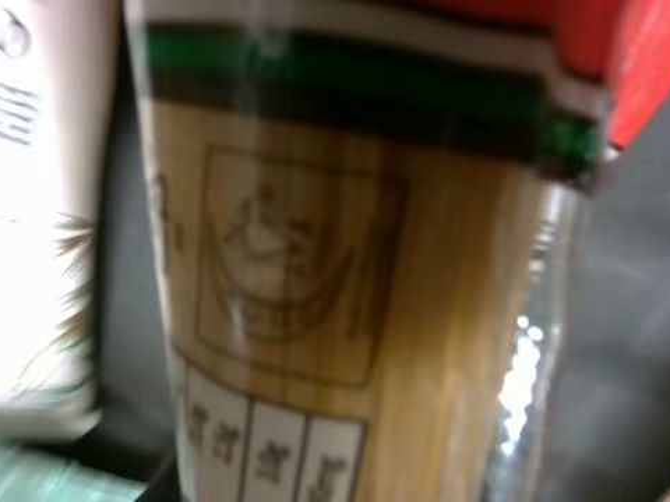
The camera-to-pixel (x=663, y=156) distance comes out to 17cm.
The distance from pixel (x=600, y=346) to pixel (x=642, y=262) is 4cm.
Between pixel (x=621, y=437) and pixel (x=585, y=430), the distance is 2cm.
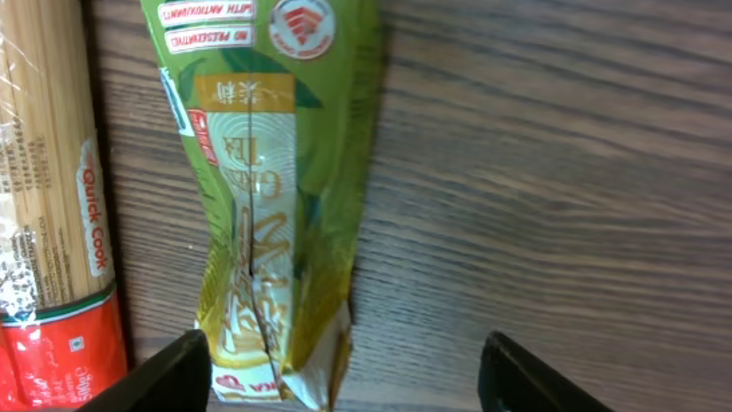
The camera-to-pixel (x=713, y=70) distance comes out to 13cm.
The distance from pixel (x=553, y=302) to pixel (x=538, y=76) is 8cm.
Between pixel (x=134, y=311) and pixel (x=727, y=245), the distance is 22cm.
